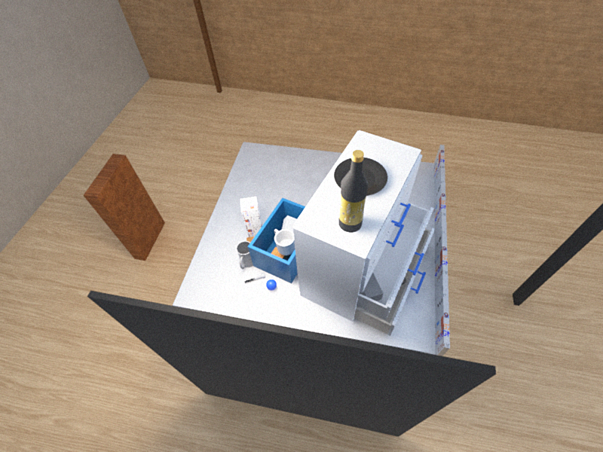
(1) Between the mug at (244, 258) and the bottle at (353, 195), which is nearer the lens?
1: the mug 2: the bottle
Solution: 2: the bottle
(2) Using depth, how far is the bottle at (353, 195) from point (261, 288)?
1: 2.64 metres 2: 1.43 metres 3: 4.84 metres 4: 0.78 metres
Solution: 4: 0.78 metres
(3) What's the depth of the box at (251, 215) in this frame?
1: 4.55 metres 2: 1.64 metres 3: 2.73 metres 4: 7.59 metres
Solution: 2: 1.64 metres
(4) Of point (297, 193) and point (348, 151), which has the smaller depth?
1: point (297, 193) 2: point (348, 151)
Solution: 2: point (348, 151)
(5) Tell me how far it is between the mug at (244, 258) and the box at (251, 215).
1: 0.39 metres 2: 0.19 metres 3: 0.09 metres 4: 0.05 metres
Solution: 2: 0.19 metres
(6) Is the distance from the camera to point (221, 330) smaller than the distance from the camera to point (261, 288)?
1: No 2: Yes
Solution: 2: Yes
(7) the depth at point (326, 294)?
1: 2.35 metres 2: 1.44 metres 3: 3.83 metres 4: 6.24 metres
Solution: 2: 1.44 metres
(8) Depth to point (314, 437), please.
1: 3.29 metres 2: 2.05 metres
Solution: 2: 2.05 metres
